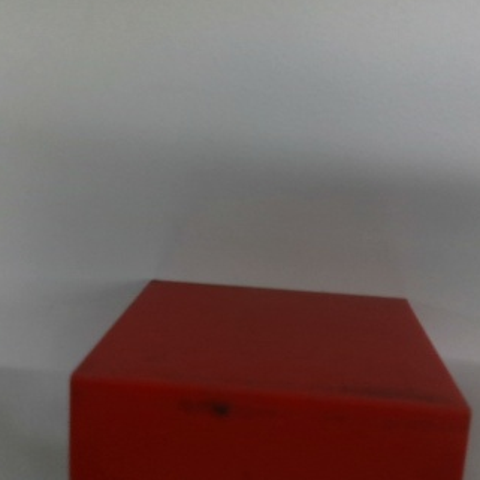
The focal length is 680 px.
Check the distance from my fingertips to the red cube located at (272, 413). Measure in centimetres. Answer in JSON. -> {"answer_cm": 3.0}
